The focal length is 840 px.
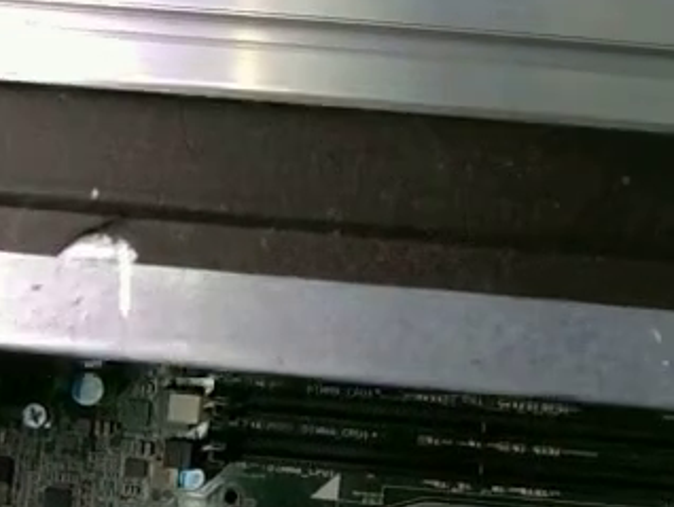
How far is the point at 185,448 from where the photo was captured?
0.192 metres

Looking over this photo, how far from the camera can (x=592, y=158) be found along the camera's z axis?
55 millimetres

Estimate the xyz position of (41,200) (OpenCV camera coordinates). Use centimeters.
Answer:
(-2.0, -0.4, 6.0)

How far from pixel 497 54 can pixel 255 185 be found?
0.190 m

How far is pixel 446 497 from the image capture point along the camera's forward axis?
20.2 cm

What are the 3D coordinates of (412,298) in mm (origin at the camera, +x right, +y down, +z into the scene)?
(5, 3, 58)

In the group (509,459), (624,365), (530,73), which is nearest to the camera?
(624,365)

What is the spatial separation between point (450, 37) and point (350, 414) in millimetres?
109

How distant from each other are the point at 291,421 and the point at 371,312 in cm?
15.4

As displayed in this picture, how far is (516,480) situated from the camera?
0.199 m

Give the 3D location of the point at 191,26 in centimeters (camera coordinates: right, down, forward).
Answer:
(-4.1, -6.5, 24.4)

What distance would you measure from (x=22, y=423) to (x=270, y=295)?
178mm

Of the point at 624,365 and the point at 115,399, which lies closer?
the point at 624,365

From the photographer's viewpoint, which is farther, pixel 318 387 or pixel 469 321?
pixel 318 387

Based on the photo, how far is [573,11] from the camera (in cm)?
22.8

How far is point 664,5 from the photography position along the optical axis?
8.82 inches

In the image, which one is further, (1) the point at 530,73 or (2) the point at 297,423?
(1) the point at 530,73

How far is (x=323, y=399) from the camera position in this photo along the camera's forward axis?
20.5 centimetres

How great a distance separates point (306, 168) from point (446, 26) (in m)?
0.186

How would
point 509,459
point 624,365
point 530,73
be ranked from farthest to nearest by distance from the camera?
point 530,73
point 509,459
point 624,365

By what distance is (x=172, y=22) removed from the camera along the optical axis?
245 millimetres

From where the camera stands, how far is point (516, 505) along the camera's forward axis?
0.199 m

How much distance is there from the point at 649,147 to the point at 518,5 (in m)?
0.189
